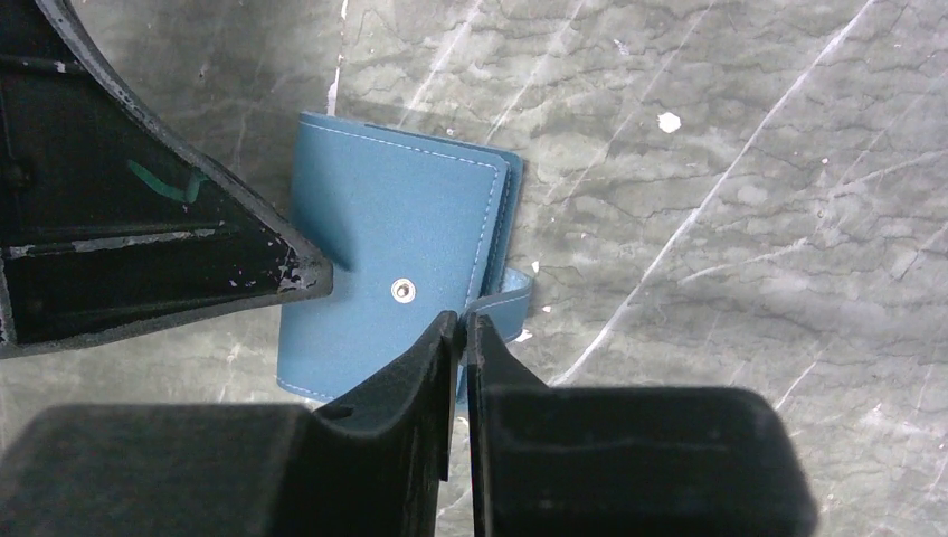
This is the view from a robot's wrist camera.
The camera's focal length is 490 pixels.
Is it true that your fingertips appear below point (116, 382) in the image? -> No.
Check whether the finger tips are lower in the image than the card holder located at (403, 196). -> Yes.
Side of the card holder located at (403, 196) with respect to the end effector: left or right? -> Left.
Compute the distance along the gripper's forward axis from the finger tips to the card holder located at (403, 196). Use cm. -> Roughly 4.0 cm.
